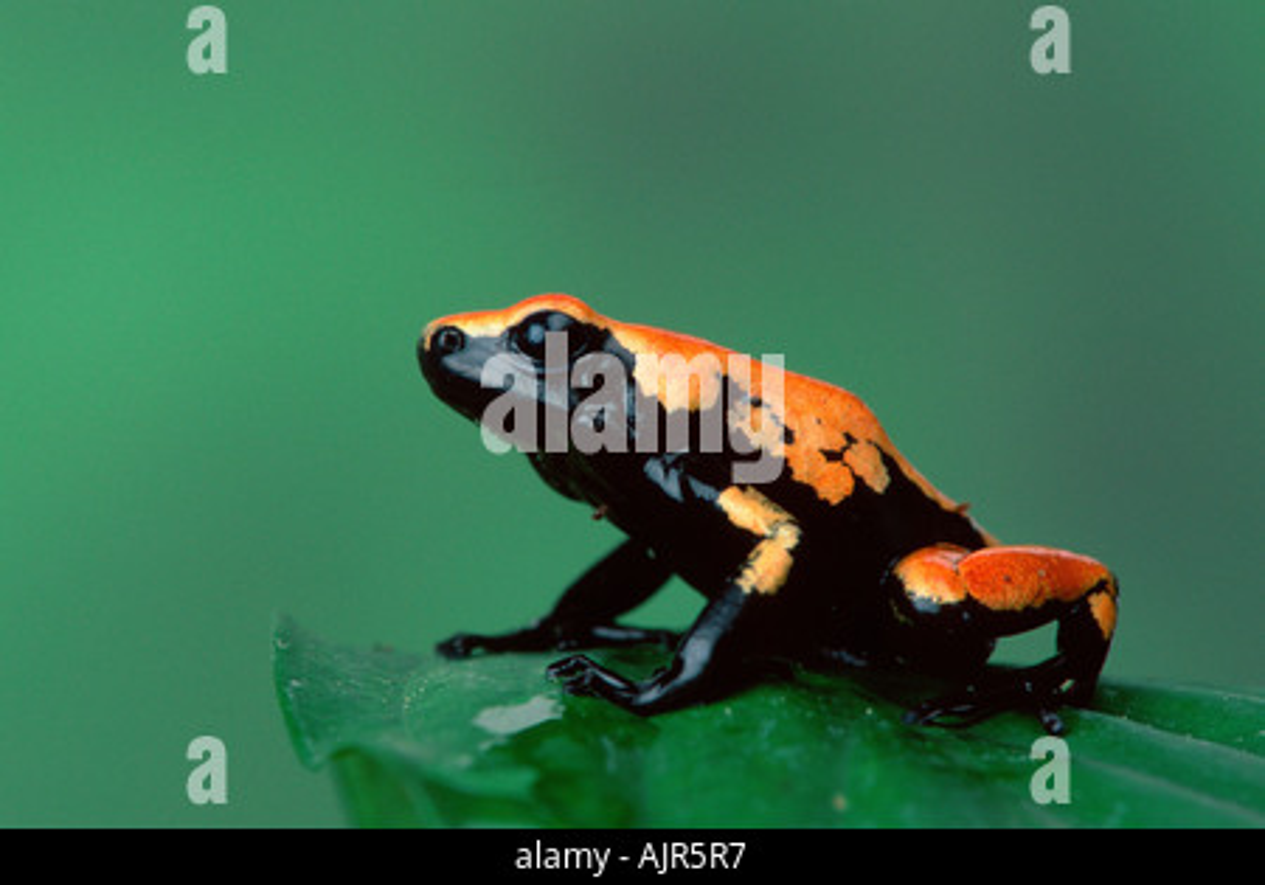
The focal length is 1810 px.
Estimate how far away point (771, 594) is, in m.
0.093
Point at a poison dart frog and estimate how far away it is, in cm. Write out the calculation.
Location: (763, 532)
Endpoints: (420, 358), (1094, 684)
Size in the image = sqrt((1094 - 420)^2 + (684 - 358)^2) = 749 px
Physical size ≈ 4.1 cm
Depth = focal length * physical size / size in the image = 1810 * 4.1 / 749 = 9.9 cm
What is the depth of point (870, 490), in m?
0.100
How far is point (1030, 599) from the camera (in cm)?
9.5
